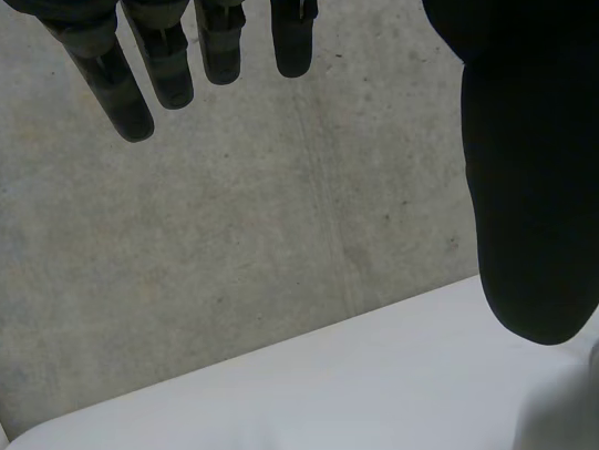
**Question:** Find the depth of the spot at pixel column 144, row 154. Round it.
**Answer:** 0.65 meters

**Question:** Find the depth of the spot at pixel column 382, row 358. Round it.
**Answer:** 0.58 meters

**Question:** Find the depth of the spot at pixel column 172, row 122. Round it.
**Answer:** 0.66 meters

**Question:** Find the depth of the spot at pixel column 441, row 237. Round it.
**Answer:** 0.77 meters

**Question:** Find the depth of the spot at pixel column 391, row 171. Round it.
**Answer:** 0.74 meters

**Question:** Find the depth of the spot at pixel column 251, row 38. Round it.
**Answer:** 0.67 meters

